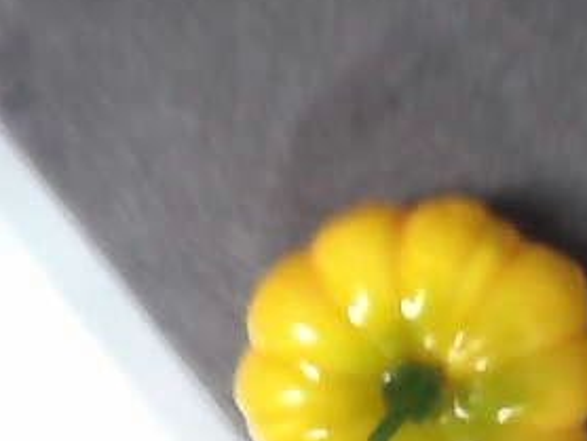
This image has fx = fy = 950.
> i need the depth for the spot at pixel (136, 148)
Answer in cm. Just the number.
26.6
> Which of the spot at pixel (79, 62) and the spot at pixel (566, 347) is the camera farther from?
spot at pixel (79, 62)
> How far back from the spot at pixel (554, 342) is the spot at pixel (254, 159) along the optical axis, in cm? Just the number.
6.6
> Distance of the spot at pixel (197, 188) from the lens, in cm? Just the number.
26.1
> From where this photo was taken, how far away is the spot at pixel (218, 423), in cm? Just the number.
25.5
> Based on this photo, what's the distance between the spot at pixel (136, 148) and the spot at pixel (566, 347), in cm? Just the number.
13.2
